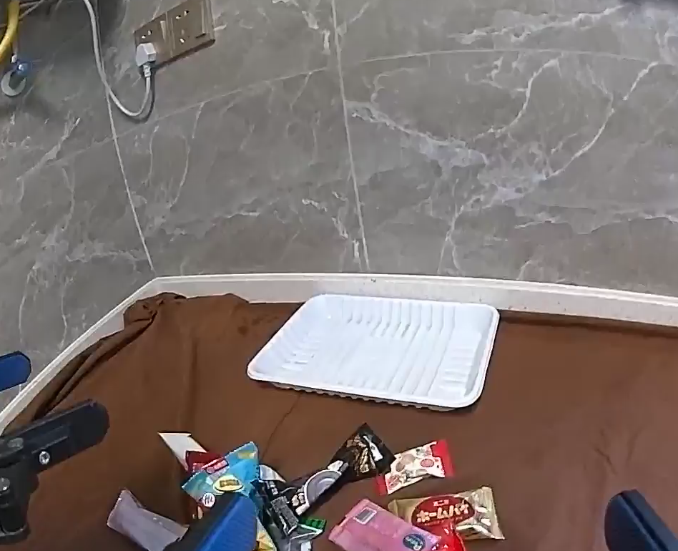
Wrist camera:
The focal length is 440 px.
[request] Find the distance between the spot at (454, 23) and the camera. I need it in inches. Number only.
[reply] 17.0
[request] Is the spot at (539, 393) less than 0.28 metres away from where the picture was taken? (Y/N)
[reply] N
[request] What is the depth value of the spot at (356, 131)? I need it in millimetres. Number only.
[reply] 549
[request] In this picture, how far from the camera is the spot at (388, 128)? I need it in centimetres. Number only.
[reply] 52.7
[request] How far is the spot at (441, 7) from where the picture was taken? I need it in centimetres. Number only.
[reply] 43.1
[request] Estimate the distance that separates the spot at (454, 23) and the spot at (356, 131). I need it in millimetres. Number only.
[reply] 187
